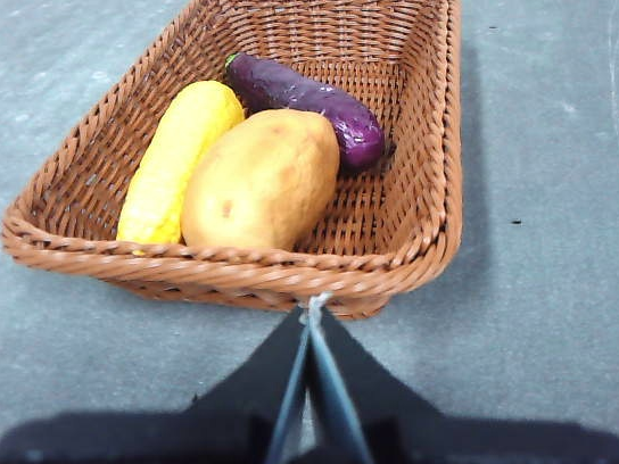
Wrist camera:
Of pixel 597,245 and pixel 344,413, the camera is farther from pixel 597,245.
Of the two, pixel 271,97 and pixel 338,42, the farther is pixel 338,42.
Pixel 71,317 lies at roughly 25.6 centimeters from the camera.
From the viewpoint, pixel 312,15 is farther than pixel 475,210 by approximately 10.0 centimeters.
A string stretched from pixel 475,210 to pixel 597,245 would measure 6.2 centimeters.
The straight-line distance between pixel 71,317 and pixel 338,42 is 27.0 centimeters.
